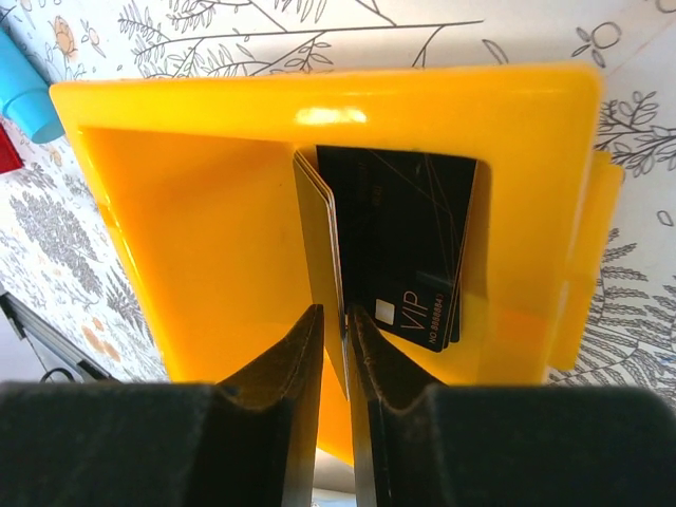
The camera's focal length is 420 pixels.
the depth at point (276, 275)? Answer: It's about 17 cm away.
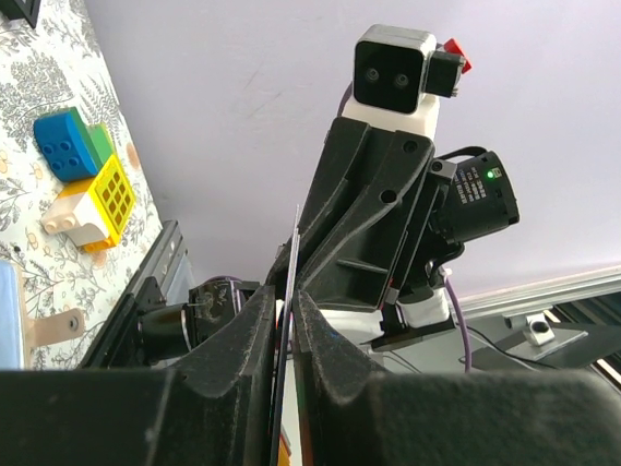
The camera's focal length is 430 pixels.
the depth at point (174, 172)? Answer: It's about 71 cm away.
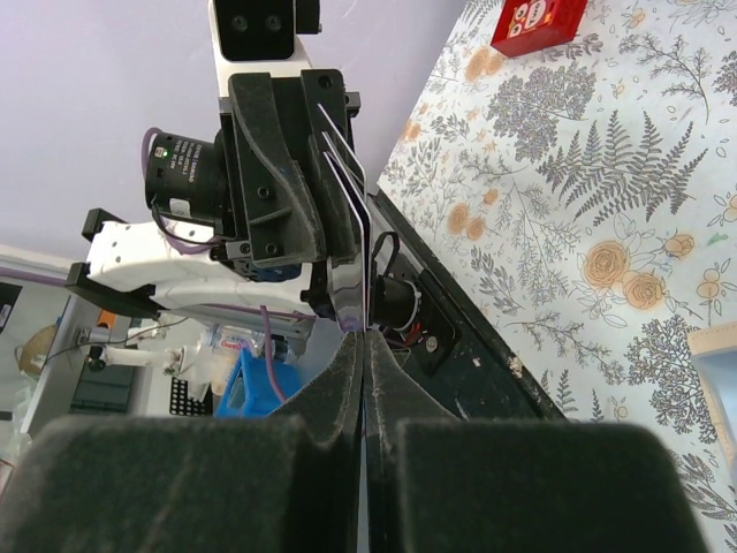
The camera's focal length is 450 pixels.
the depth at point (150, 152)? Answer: It's about 30 cm away.
